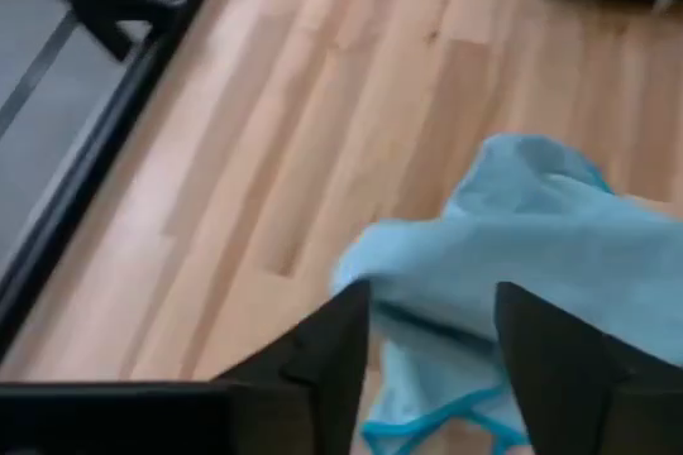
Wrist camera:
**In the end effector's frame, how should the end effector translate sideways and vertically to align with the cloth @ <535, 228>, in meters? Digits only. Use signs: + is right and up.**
[0.074, -0.032]

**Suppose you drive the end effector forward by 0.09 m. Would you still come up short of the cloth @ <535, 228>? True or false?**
true

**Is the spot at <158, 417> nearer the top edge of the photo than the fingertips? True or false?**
false

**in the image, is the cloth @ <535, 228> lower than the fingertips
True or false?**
false

